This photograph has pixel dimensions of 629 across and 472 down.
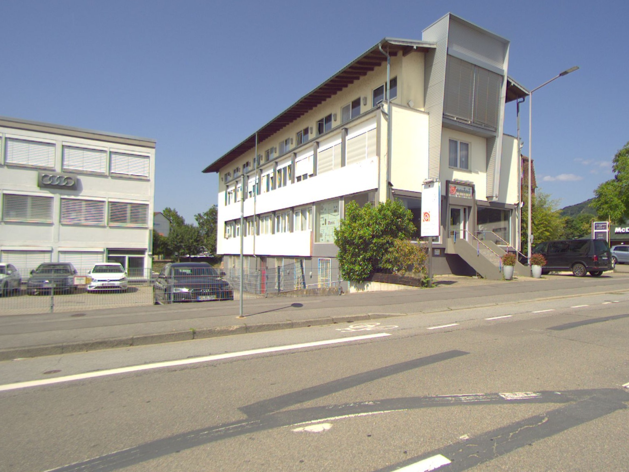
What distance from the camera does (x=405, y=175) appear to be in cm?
2039

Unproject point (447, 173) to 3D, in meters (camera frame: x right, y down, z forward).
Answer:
(7.46, -3.32, 21.84)

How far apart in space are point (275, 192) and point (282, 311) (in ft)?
72.5

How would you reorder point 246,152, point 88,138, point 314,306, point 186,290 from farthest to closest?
point 246,152 > point 88,138 > point 186,290 > point 314,306

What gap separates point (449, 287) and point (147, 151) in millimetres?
21587

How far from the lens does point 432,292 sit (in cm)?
1302

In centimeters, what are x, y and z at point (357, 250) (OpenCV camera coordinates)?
(198, 62, 1797)

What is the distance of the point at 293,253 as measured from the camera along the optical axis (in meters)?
28.0

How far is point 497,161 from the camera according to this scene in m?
23.8

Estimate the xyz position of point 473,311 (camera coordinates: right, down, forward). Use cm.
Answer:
(394, 180, 965)

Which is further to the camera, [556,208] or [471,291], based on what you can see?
[556,208]

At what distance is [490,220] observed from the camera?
84.2ft

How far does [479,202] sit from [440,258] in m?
4.60

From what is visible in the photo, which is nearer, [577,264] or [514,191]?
[577,264]

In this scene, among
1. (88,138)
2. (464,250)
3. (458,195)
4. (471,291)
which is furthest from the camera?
(88,138)

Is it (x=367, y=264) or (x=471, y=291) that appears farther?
(x=367, y=264)

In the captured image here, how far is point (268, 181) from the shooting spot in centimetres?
3327

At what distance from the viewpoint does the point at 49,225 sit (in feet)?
81.0

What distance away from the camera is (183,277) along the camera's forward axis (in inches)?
422

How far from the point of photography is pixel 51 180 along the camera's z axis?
2474cm

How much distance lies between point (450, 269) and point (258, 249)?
55.5 feet

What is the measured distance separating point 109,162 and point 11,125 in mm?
4966

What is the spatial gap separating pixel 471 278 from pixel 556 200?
13.7 meters
